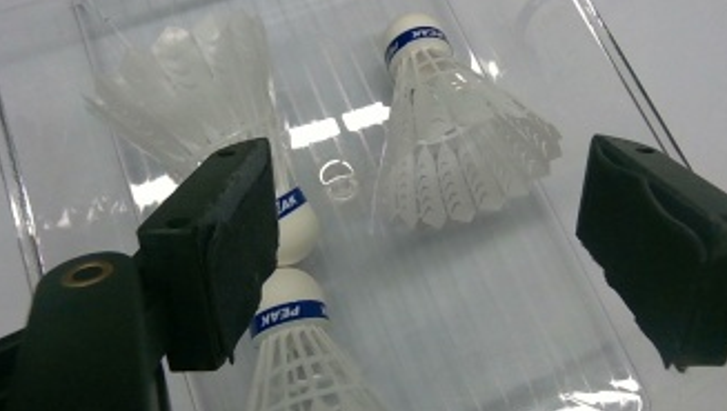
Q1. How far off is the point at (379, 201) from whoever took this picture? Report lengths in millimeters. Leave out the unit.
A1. 193

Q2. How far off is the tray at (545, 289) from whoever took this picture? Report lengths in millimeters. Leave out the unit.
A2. 187

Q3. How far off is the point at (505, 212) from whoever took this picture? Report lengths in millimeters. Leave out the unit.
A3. 193

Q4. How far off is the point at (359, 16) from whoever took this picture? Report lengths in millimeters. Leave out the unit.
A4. 214

